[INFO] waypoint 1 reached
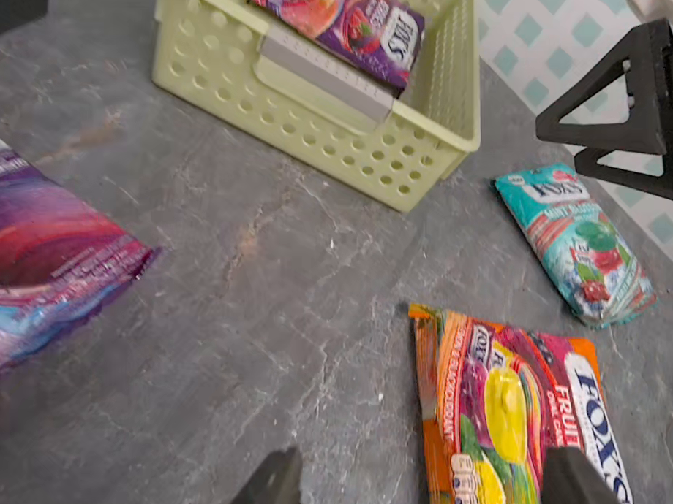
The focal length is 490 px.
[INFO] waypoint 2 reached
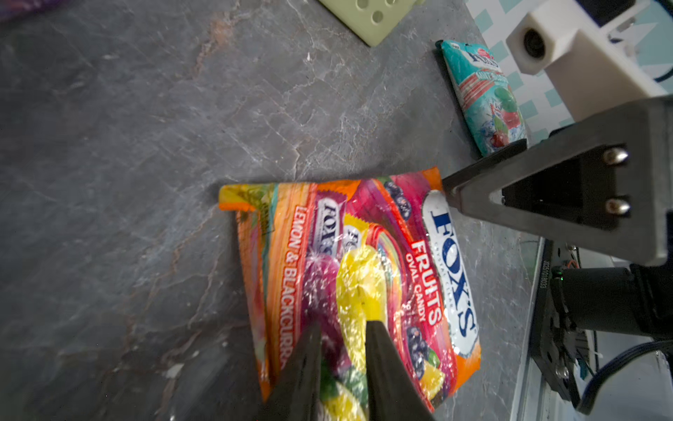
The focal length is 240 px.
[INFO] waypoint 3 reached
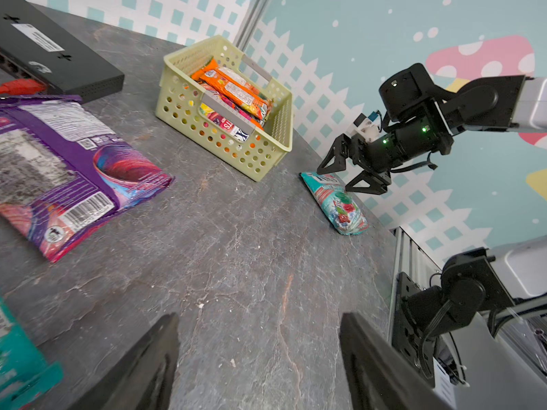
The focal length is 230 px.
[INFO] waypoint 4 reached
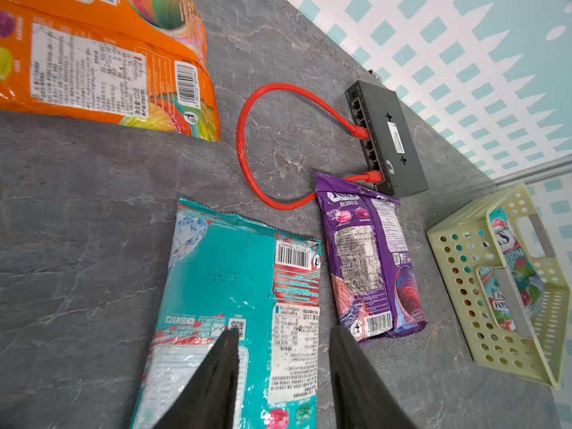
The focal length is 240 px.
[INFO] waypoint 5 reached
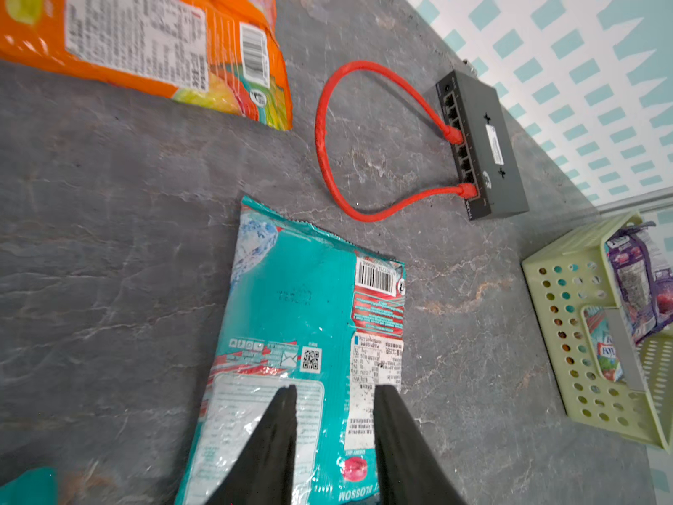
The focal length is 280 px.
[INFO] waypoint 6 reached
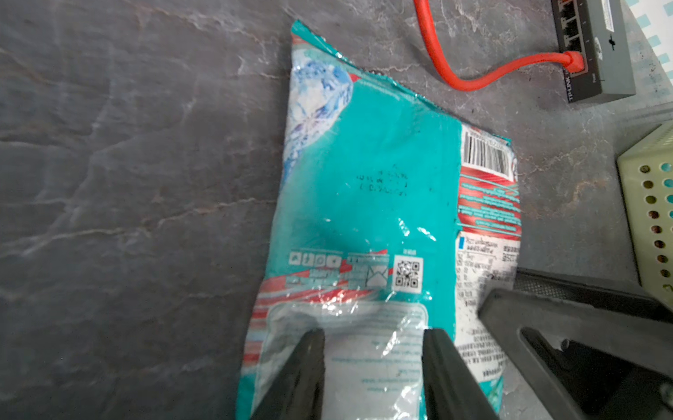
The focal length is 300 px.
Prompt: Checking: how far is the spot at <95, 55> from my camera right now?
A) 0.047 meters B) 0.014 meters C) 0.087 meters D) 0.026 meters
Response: C

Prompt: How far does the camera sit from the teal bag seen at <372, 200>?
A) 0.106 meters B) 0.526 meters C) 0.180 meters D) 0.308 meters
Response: A

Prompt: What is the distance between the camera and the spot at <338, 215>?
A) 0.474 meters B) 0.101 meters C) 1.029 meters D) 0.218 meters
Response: B

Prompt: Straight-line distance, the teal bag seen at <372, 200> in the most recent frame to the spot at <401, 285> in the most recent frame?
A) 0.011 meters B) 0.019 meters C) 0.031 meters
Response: C

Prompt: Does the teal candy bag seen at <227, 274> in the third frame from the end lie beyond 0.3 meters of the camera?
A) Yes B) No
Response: B

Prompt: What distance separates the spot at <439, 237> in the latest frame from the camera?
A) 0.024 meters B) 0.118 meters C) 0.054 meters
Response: B

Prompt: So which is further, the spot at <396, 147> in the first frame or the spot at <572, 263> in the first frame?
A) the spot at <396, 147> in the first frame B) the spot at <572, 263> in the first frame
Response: B

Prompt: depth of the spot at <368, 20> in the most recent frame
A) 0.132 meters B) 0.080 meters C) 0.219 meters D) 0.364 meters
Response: A

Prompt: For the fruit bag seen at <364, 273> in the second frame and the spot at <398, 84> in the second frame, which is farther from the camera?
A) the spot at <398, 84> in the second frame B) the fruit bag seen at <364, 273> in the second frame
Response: A

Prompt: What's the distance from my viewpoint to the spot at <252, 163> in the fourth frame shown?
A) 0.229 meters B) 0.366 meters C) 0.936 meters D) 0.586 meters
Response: A

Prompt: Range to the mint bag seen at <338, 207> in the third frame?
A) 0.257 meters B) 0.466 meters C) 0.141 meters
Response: B

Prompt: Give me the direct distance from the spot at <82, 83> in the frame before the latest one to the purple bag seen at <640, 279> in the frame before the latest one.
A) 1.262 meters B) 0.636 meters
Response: B

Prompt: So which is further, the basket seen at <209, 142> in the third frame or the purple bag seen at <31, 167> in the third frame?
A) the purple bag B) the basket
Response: B

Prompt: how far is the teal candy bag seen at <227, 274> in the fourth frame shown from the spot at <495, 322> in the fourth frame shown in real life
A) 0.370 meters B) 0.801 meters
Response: A

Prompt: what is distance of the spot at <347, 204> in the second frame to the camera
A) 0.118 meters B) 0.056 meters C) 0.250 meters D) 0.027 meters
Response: A

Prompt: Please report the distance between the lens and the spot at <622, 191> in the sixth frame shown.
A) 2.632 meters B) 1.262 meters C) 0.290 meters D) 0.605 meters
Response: C

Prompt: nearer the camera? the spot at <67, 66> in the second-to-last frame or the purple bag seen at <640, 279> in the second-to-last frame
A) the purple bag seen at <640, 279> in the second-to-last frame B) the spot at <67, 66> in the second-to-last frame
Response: B

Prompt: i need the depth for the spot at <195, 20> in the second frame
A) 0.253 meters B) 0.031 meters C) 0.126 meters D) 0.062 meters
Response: C

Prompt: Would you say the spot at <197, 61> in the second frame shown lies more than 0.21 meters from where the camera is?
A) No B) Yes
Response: A

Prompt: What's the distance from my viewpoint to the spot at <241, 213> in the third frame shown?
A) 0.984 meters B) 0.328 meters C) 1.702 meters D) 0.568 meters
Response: B

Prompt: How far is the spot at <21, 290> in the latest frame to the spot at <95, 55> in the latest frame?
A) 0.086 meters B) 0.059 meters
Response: B

